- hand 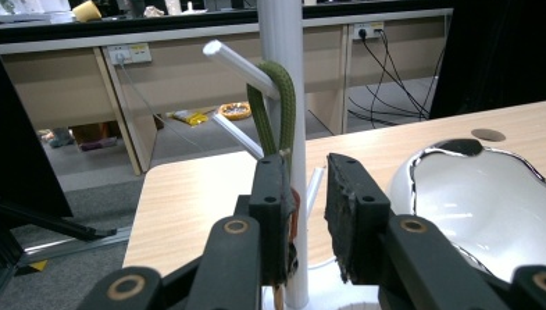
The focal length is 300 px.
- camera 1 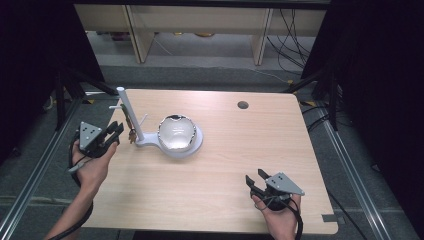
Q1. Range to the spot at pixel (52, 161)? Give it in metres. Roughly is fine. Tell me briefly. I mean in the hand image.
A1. 1.8 metres from the camera.

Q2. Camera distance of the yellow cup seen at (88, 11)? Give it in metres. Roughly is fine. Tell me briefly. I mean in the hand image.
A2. Estimated at 1.4 metres.

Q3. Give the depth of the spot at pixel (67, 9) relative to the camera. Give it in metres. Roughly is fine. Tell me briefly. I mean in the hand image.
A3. 1.6 metres from the camera.

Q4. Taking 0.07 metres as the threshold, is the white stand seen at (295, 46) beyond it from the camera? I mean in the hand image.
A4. yes

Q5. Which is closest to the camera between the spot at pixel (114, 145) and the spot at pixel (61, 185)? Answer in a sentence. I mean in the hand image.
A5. It looks like the spot at pixel (61, 185) is nearer.

